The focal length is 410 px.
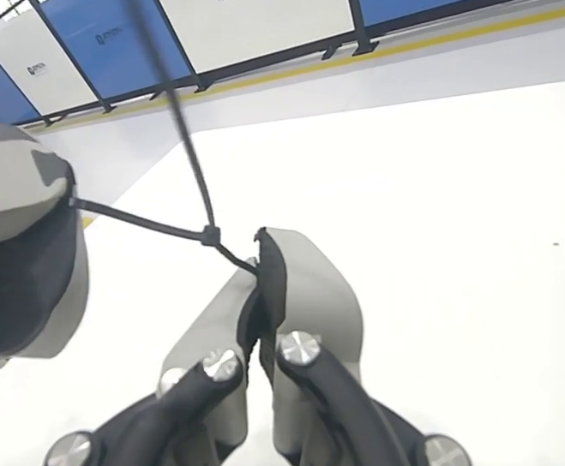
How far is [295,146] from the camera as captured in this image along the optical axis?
1.639 feet

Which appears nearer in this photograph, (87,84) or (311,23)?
(311,23)

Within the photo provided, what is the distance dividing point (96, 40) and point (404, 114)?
3.191 m

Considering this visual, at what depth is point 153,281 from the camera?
398 mm

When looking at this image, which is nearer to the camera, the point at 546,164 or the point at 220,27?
the point at 546,164

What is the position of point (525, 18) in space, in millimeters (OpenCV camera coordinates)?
(1065, -923, 1824)

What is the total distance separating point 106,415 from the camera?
289 mm

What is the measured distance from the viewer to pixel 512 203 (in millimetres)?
300

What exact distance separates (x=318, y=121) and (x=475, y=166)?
0.232 metres

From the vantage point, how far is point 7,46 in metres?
3.280

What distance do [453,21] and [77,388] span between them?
7.755 ft

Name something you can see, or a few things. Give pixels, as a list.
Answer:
- zip tie (210, 235)

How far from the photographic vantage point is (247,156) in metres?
0.531

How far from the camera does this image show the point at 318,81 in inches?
85.56

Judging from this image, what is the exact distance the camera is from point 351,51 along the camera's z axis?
7.575 ft

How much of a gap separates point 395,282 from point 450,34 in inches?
82.01

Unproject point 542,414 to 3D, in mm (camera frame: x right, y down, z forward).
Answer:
(132, 93, 192)

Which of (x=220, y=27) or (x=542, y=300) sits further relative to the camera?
(x=220, y=27)
